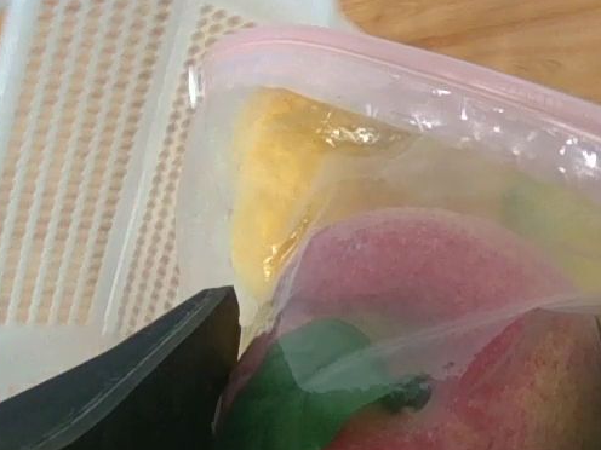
In camera coordinates, the surface at <405, 26> has a depth of 17 inches.
For the surface at <61, 165> versus the surface at <399, 228>, the deeper object is the surface at <61, 165>.
The range from the camera to the surface at <433, 348> is 5 inches.
